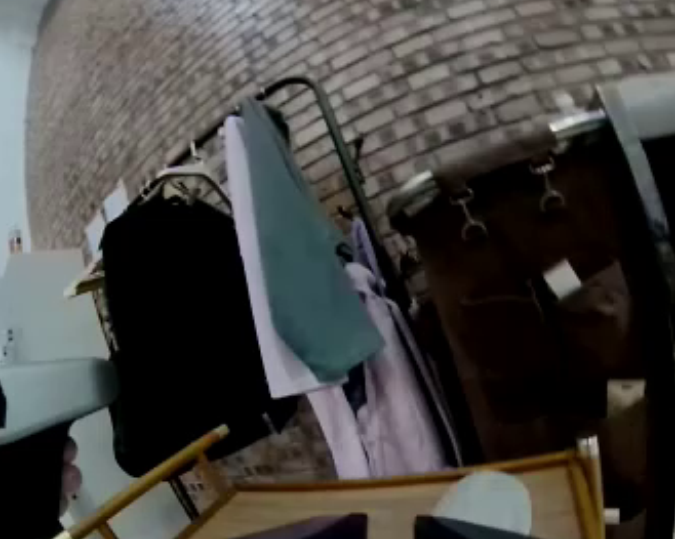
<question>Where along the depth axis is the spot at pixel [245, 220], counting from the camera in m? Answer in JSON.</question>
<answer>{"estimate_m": 0.504}</answer>
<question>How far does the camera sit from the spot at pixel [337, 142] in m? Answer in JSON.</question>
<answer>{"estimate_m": 0.689}</answer>
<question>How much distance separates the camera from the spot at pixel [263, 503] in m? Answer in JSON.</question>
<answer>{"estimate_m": 0.453}</answer>
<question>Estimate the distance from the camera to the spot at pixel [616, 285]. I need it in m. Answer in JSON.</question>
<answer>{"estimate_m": 0.259}</answer>
